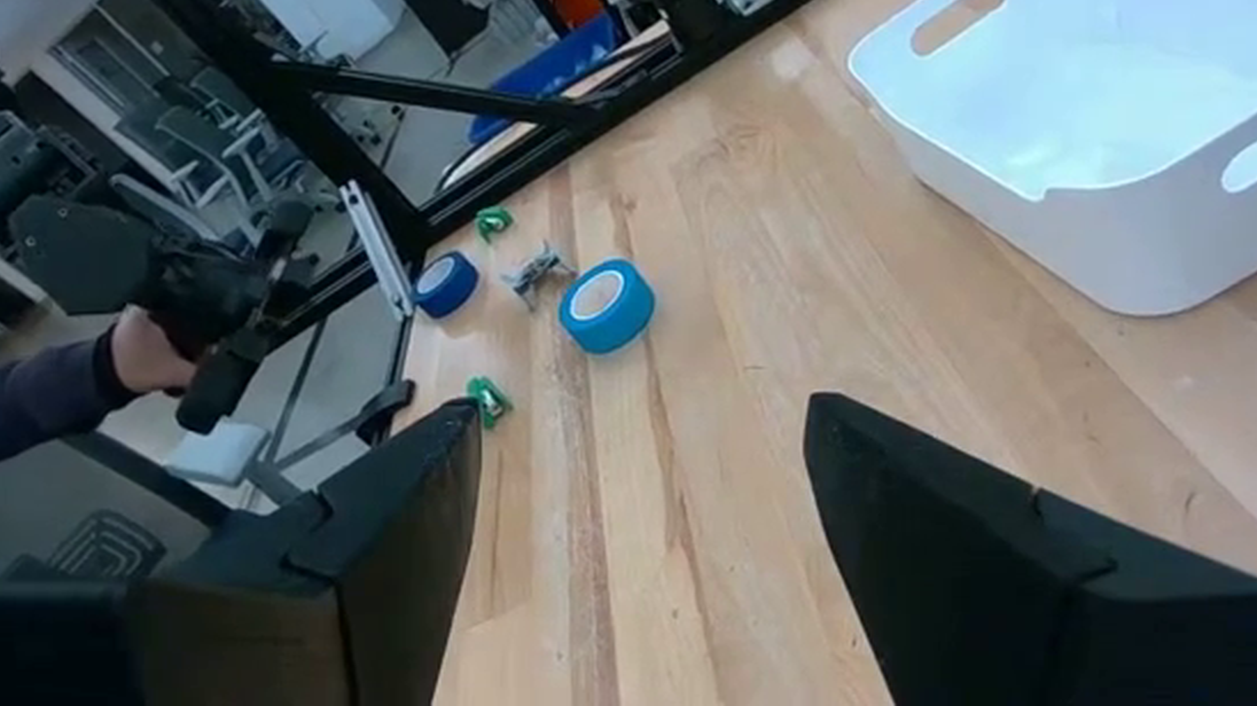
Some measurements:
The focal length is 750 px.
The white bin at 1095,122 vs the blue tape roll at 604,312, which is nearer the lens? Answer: the white bin
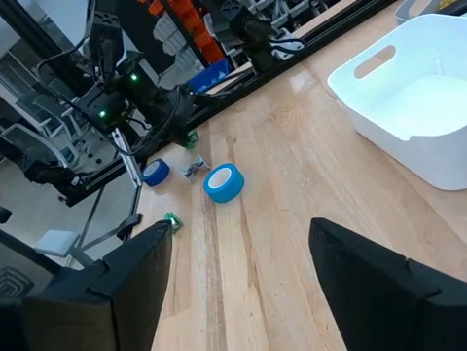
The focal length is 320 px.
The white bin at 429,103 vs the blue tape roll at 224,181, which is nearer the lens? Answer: the white bin
